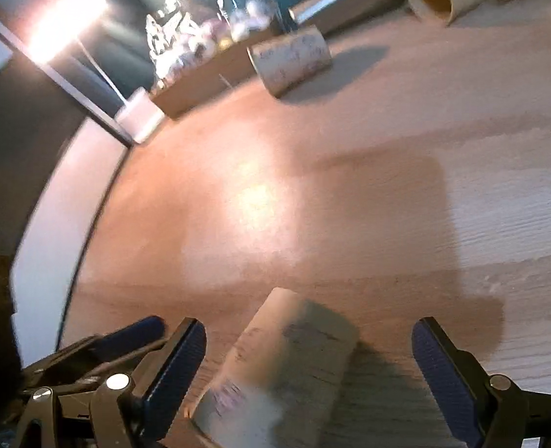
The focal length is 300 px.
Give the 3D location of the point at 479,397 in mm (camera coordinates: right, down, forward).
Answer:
(53, 46, 57)

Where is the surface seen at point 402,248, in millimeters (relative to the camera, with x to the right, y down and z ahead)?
(76, 14, 171)

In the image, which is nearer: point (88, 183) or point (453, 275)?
point (453, 275)

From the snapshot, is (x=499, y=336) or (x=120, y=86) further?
(x=120, y=86)

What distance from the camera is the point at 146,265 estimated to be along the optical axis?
33.0 centimetres

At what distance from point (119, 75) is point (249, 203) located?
49.0 centimetres

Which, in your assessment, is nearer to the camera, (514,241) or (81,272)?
(514,241)

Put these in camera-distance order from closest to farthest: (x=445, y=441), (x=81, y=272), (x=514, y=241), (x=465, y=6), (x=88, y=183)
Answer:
(x=445, y=441) < (x=514, y=241) < (x=465, y=6) < (x=81, y=272) < (x=88, y=183)

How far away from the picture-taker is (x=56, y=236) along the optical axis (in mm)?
443

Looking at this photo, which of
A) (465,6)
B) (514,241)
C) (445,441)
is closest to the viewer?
(445,441)

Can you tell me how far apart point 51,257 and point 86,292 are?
0.108 metres

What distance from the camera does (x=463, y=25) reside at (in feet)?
0.774

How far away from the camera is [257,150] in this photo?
308 mm

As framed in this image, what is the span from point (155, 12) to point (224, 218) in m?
0.429

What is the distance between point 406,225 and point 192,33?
17.31 inches

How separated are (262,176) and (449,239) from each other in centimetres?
17.8

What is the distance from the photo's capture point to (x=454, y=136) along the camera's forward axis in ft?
0.605

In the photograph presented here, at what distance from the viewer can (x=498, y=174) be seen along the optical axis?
15.2cm

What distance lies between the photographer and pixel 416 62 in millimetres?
245

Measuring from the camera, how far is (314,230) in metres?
0.217

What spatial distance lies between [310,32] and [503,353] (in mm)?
339

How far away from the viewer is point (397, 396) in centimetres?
13.1

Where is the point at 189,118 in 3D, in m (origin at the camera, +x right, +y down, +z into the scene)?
(-0.146, -0.176, 0.471)
